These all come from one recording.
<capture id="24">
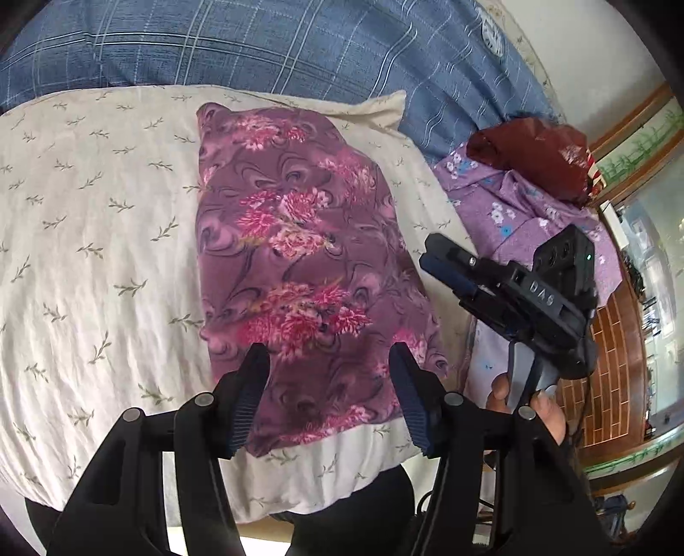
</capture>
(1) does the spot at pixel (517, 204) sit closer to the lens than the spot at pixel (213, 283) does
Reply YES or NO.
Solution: NO
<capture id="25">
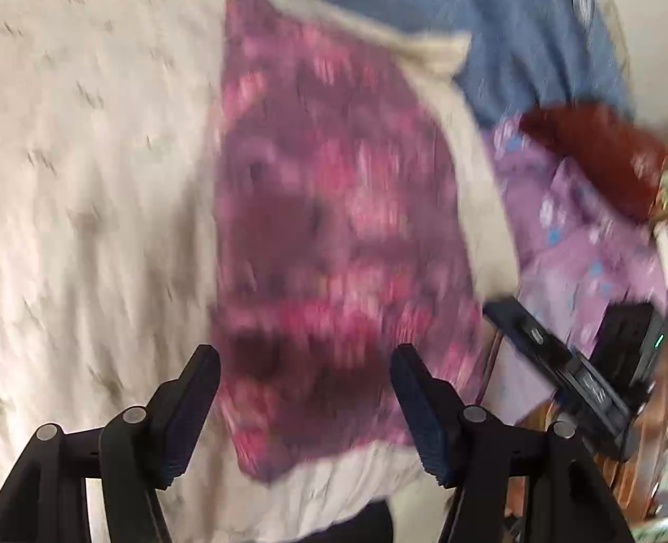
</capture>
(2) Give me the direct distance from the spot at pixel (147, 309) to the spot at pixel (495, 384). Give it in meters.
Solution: Straight line: 0.368 metres.
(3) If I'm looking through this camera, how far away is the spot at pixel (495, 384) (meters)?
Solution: Maybe 0.342 metres.
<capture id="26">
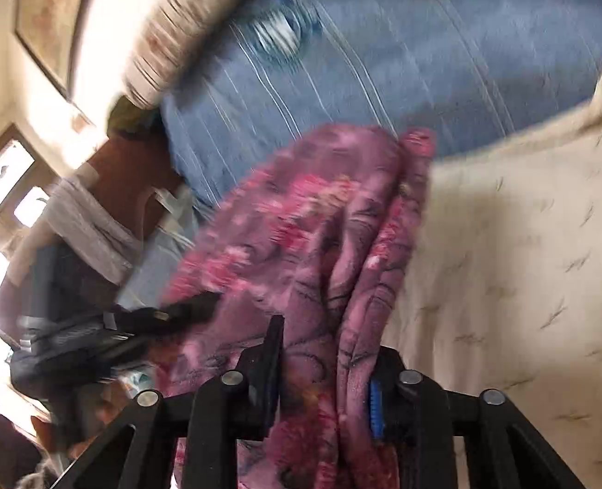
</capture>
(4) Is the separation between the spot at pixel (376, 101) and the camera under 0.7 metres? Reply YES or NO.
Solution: YES
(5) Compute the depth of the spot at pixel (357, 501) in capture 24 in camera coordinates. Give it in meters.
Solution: I'd estimate 0.215 metres.
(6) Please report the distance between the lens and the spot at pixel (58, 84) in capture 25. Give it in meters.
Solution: The spot at pixel (58, 84) in capture 25 sits about 0.110 metres away.
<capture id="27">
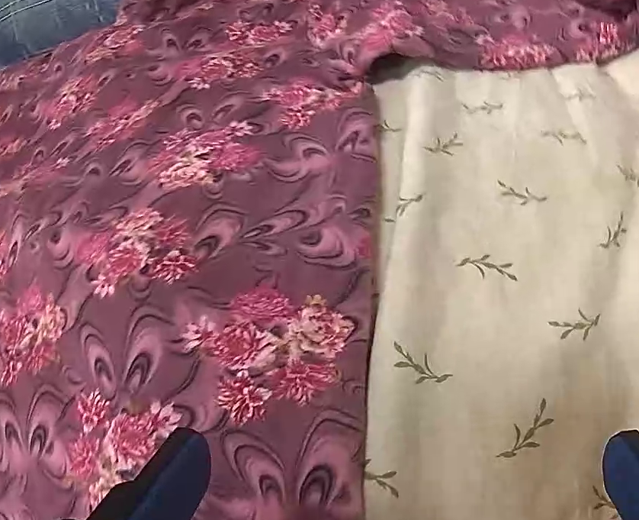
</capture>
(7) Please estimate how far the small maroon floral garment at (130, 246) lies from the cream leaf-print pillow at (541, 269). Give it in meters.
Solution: About 0.201 metres, straight-line.
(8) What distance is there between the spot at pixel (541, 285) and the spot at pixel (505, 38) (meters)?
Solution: approx 0.226 metres
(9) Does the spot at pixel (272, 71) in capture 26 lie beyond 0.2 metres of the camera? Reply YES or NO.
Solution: YES
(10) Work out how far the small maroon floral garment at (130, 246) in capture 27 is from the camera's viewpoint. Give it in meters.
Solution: Approximately 0.226 metres.
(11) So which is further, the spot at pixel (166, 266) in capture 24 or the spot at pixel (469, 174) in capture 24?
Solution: the spot at pixel (469, 174) in capture 24
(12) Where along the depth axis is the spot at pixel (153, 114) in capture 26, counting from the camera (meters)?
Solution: I'd say 0.690 metres.
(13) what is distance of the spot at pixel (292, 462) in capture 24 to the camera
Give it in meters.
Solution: I'd say 0.182 metres.
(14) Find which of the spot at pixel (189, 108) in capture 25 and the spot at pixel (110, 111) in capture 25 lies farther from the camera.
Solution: That would be the spot at pixel (189, 108) in capture 25.
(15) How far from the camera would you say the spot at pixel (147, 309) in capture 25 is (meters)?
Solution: It's about 0.136 metres away.
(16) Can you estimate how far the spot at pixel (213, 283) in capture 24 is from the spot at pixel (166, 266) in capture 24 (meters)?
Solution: Just about 0.074 metres.
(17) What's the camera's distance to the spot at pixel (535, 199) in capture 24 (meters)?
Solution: Approximately 0.421 metres.
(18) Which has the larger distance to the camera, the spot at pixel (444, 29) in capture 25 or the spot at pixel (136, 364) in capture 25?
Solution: The spot at pixel (444, 29) in capture 25 is the more distant one.
